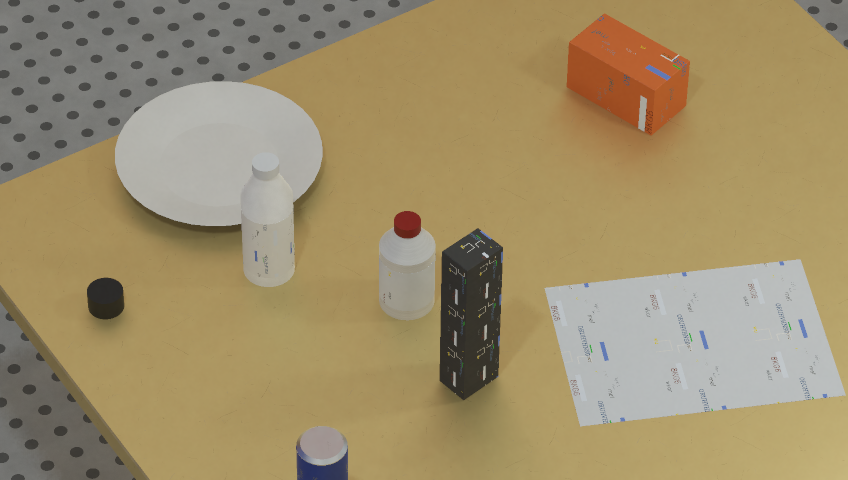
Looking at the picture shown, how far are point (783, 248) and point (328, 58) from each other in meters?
0.614

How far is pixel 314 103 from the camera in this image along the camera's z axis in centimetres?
403.6

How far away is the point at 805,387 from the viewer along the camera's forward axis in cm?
372.5

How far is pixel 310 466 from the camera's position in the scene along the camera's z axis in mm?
3476

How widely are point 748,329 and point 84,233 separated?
765mm

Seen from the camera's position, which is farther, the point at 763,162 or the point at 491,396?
the point at 763,162

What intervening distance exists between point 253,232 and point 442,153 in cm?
31.3

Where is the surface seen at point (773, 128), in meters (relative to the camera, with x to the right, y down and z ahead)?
(0.414, -0.132, 4.013)

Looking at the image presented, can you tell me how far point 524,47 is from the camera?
4.108 meters

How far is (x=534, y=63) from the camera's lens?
408.8cm

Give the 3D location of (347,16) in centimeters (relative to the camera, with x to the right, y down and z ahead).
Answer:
(-11.6, -33.8, 512.4)

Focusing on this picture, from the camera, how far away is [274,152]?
156.33 inches

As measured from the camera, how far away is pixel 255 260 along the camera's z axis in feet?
12.460

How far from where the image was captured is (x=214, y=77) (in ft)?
16.492

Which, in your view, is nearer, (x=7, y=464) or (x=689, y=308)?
(x=689, y=308)

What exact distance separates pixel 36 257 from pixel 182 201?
18.3cm

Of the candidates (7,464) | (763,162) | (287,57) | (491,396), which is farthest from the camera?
(287,57)
